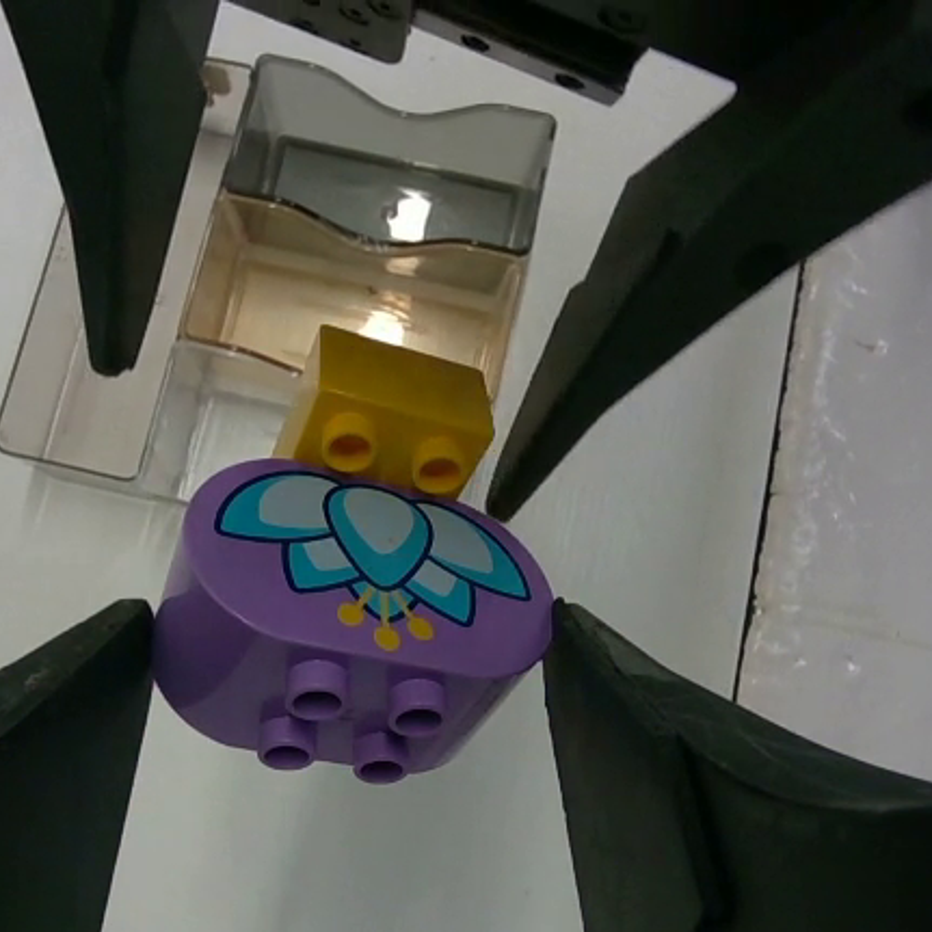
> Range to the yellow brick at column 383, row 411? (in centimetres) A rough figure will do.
14 cm.
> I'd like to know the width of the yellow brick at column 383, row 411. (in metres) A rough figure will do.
0.03 m.
